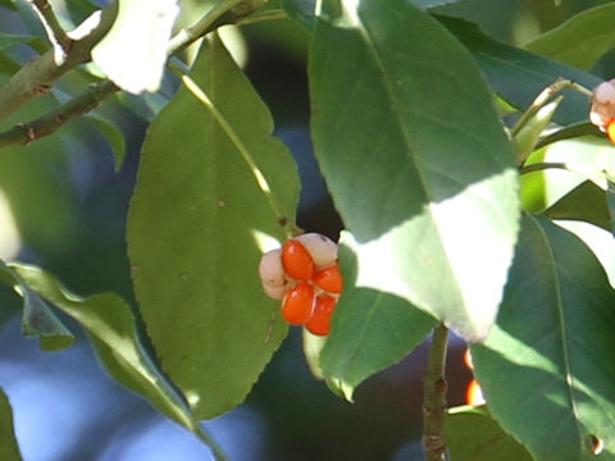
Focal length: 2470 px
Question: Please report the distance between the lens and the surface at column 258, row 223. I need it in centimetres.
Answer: Maybe 40.4 centimetres.

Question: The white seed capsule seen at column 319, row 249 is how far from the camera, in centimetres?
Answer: Roughly 37.0 centimetres.

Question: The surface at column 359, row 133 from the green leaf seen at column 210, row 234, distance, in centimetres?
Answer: Just about 8.5 centimetres.

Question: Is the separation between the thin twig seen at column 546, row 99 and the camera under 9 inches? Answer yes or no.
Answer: no

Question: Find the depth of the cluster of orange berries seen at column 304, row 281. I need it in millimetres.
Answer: The depth is 372 millimetres.

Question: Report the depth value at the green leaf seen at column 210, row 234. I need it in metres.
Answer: About 0.405 metres from the camera.

